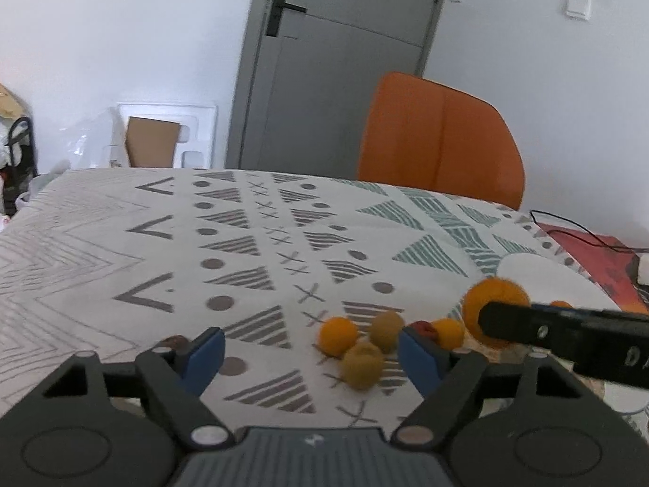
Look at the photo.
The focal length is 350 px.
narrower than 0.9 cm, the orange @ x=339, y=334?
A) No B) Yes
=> A) No
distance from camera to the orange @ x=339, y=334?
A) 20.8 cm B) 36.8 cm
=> A) 20.8 cm
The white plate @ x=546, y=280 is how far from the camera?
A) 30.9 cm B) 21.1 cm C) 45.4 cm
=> A) 30.9 cm
